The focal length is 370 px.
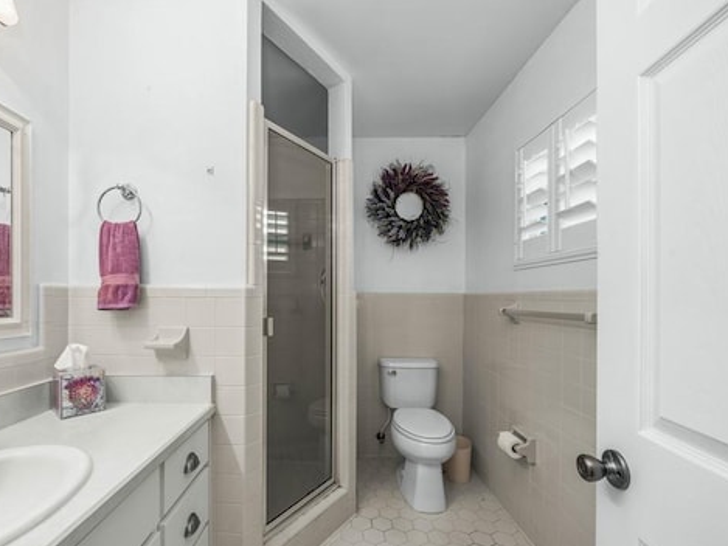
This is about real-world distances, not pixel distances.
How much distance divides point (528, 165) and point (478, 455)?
174 cm

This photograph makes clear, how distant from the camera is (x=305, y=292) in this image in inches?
69.4

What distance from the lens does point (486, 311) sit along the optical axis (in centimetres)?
233

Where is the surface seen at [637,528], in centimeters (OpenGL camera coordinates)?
(42, -40, -60)

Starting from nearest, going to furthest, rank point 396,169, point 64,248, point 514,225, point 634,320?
1. point 634,320
2. point 64,248
3. point 514,225
4. point 396,169

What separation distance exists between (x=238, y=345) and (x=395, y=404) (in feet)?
4.73

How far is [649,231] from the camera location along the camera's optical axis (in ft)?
2.01

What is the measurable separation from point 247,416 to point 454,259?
6.18 ft

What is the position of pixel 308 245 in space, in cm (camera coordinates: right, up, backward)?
(-28, 13, -178)

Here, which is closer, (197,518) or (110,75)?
(197,518)

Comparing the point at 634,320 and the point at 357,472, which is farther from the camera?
the point at 357,472

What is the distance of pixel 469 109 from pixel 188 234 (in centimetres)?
191

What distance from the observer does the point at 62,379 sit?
108 centimetres

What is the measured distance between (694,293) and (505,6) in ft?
4.99

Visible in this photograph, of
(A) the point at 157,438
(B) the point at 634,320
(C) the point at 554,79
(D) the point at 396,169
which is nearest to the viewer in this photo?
(B) the point at 634,320

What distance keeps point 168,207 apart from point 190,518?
1.06 meters

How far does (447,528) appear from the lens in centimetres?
182

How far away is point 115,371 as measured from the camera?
1263 millimetres

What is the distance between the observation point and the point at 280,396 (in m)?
1.58

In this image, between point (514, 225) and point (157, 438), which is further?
point (514, 225)

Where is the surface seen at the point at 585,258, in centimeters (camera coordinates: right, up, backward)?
(81, 5, -148)

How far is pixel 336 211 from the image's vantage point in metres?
1.99

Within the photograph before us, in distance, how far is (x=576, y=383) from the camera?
58.4 inches
